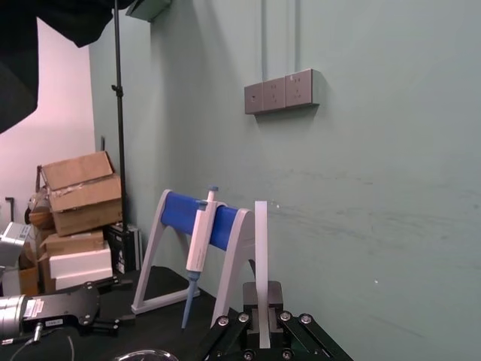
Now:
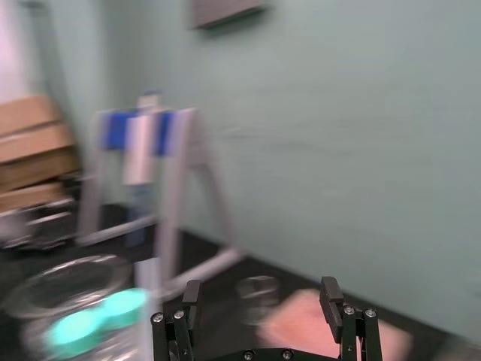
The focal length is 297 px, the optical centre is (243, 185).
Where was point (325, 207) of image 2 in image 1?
[369, 297]
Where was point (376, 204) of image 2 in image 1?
[426, 305]
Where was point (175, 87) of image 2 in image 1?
[226, 160]
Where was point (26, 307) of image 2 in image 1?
out of view
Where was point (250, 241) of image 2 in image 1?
hidden
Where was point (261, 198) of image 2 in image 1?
[301, 277]
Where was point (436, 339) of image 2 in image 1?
out of view
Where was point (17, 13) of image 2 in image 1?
[97, 83]
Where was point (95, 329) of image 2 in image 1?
out of view
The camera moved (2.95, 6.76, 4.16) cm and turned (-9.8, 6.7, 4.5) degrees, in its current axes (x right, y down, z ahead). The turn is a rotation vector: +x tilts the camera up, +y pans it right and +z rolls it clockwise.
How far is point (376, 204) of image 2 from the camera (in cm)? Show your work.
In image 1: (426, 305)
Lens distortion: small
Corrected for the turn = (426, 305) rotated by (9.8, -6.7, -4.5) degrees = (380, 232)
Shift in y = 232 - 204 = 28 px
Pixels from centre = 232 - 185 = 47 px
Depth = (focal length · move down - pixels from centre · move ahead) / shift = (297 · 6.76 - 47 · 4.16) / 28 = (2007.72 - 195.52) / 28 = 1812.2 / 28 = 64.7 cm
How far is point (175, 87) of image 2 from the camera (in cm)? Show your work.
In image 1: (226, 160)
Lens distortion: small
Corrected for the turn = (226, 160) rotated by (9.8, -6.7, -4.5) degrees = (186, 110)
Shift in y = 110 - 87 = 23 px
Pixels from centre = 110 - 185 = -75 px
Depth = (focal length · move down - pixels from centre · move ahead) / shift = (297 · 6.76 - (-75) · 4.16) / 23 = (2007.72 - (-312)) / 23 = 2319.72 / 23 = 100.9 cm
